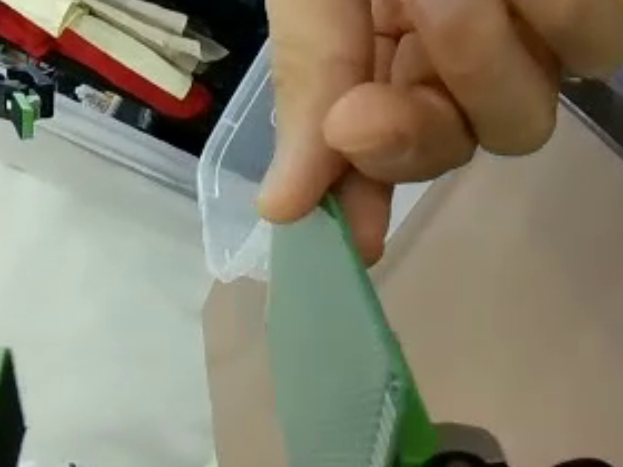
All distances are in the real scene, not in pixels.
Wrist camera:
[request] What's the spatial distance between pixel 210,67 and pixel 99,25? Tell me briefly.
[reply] About 31.0 cm.
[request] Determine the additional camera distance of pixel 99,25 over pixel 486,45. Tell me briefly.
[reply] by 155.2 cm
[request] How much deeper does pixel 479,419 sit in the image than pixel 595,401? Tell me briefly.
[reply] 6.5 cm more distance.
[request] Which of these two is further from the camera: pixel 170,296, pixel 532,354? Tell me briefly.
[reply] It's pixel 170,296.
